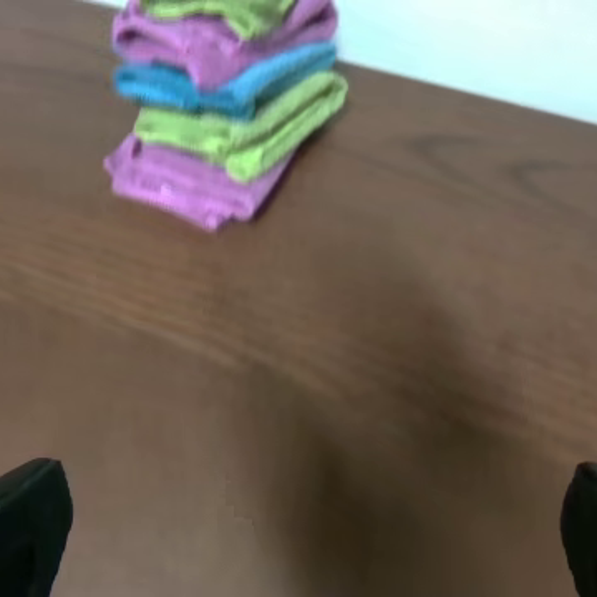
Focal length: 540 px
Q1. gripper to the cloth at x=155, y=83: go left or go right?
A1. left

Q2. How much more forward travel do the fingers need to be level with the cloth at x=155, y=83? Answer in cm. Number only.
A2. 33.1

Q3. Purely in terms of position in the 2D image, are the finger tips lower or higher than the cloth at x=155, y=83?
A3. lower

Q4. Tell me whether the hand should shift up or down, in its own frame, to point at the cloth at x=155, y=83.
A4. up

